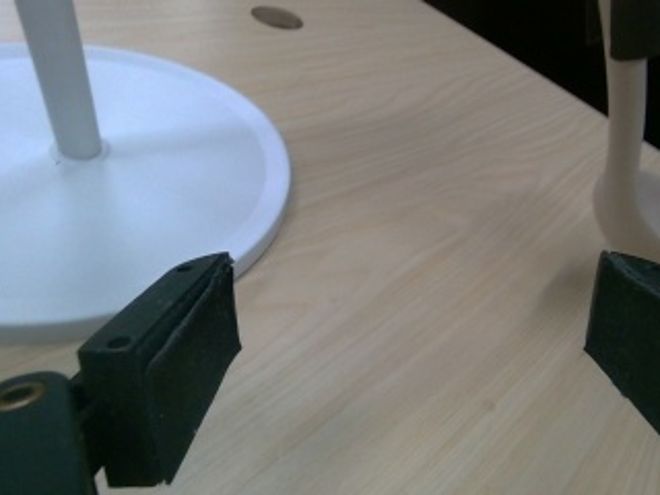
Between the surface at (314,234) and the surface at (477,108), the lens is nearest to the surface at (314,234).
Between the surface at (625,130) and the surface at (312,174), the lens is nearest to the surface at (625,130).
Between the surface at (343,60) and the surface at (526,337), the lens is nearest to the surface at (526,337).
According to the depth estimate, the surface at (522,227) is 11.4 inches from the camera.
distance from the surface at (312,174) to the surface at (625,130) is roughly 6.7 inches
